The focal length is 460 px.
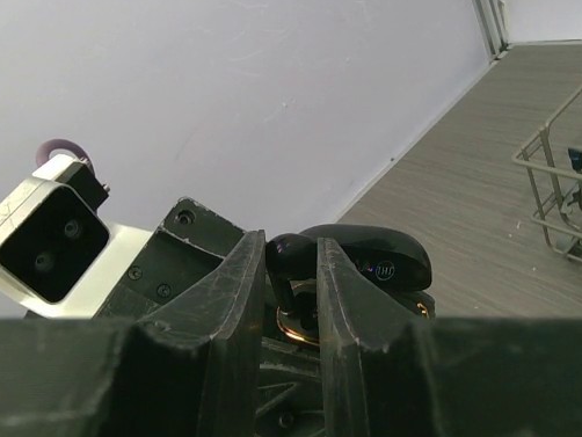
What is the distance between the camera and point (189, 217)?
0.207m

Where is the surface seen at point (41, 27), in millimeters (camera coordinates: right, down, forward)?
(-277, -212, 493)

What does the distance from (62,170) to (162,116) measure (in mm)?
399

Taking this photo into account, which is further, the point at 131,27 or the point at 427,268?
the point at 131,27

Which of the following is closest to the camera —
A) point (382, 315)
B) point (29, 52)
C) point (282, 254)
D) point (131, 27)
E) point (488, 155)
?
point (382, 315)

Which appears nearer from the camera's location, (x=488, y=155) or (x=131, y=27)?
(x=131, y=27)

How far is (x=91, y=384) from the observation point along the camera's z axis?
0.032 metres

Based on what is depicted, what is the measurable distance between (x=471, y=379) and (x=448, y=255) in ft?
1.760

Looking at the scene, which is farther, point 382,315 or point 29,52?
point 29,52

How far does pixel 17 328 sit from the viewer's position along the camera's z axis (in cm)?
3.4

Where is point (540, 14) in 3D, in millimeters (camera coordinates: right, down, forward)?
(432, -353, 755)

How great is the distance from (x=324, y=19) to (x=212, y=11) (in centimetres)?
17.3

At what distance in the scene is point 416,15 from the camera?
0.739 m

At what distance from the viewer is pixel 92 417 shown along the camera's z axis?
30mm

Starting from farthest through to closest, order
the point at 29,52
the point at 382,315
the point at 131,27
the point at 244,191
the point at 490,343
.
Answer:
the point at 244,191 → the point at 131,27 → the point at 29,52 → the point at 382,315 → the point at 490,343

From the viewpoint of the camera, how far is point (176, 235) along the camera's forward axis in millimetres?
202

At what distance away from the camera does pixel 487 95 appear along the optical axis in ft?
2.353

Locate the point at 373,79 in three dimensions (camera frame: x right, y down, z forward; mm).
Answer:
(137, -229, 736)

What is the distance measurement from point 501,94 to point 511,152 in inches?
6.01

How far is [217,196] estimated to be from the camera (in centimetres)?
66.2

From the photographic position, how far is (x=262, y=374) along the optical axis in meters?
0.098

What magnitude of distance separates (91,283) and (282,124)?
0.509 metres

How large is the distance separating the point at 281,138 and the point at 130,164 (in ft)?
0.729
